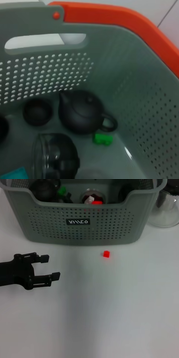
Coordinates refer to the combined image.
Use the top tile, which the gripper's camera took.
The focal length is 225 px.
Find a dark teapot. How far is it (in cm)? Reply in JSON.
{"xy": [81, 112], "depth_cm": 35.7}
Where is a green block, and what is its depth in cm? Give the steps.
Position in the image: (103, 138)
Edges: (92, 137), (112, 141)
Size in the image = sqrt((112 - 92)^2 + (141 - 137)^2) = 20 px
Physical size: about 3.5 cm
Distance = focal length * physical size / size in the image = 225 * 3.5 / 20 = 39.4 cm
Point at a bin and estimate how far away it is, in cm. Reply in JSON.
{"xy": [148, 112], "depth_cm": 34.4}
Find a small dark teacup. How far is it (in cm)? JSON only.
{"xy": [37, 111], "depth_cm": 36.4}
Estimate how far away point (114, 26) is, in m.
0.315
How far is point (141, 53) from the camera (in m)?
0.328
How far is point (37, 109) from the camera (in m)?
0.365
